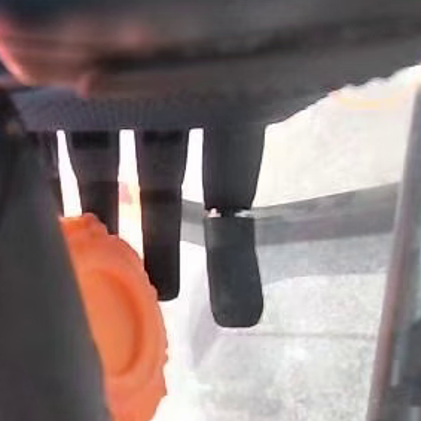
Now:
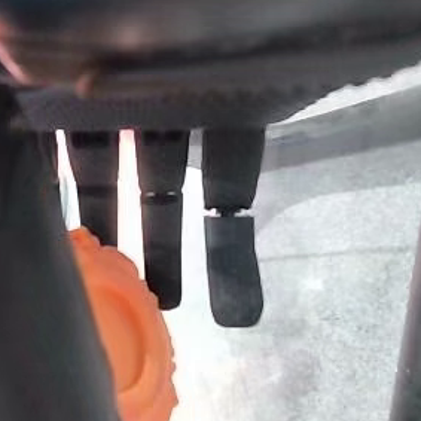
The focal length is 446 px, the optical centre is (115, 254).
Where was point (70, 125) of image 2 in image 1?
on the gripper
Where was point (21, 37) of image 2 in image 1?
on the gripper
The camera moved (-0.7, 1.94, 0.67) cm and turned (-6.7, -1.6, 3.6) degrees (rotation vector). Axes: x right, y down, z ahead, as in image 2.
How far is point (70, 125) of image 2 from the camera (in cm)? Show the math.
Same point in image 1: it moves with the camera, so can't triangulate
Estimated depth ≈ 6.4 cm
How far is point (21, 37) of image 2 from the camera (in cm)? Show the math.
Same point in image 1: it moves with the camera, so can't triangulate
Estimated depth ≈ 4.4 cm
